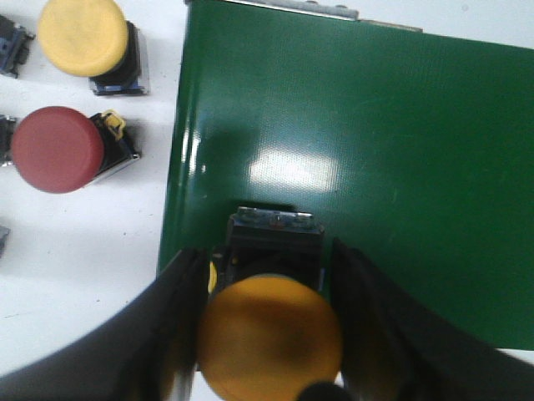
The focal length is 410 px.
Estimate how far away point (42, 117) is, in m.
0.177
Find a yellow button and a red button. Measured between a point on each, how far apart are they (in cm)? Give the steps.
Yellow button: at (82, 33), depth ≈ 17.8 cm
Red button: at (56, 144), depth ≈ 17.8 cm
Gap in the image plane ≈ 4.9 cm
Depth gap = 17.8 − 17.8 = 0.0 cm
Total distance = √(gap in the image plane² + depth gap²) = √(4.9² + 0.0²) = 4.9 cm
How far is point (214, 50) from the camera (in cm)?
18.7
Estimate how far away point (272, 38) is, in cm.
18.8
